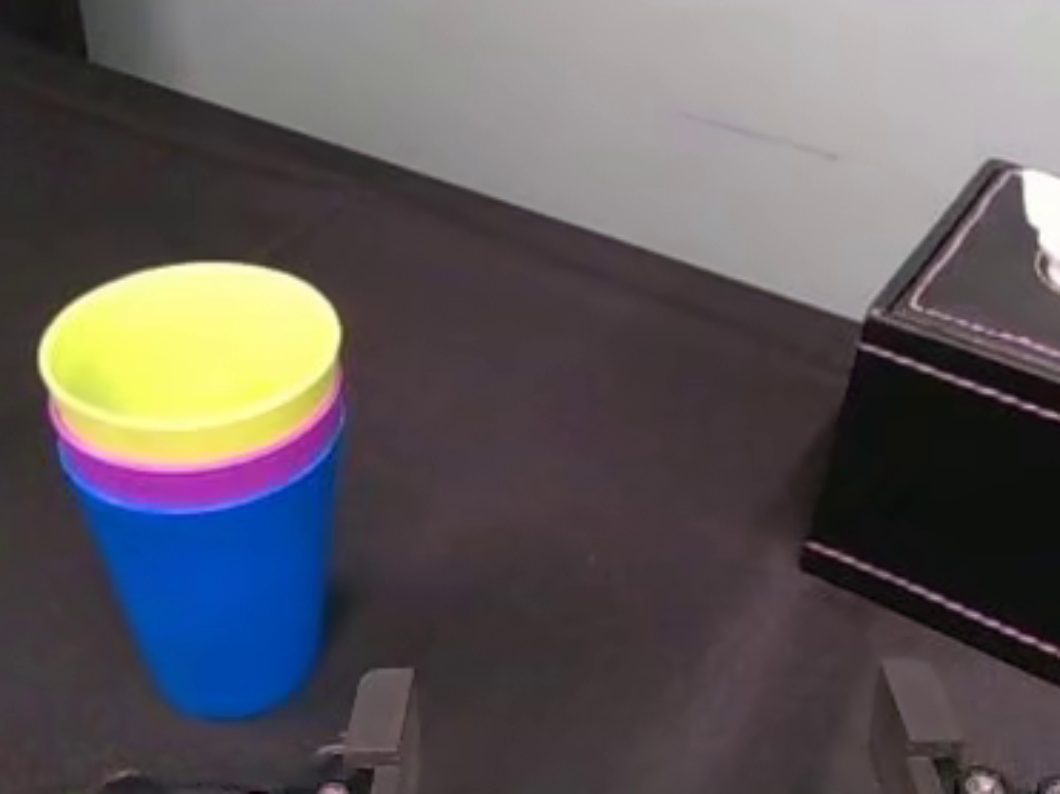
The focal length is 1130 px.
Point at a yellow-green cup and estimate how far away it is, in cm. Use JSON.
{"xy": [178, 361], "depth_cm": 27.6}
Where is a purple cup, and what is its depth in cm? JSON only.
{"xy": [235, 481], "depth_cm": 23.6}
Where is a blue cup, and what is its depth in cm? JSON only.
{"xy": [224, 584], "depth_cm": 25.2}
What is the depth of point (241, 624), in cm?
26.4
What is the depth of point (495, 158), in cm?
86.4
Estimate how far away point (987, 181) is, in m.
0.365
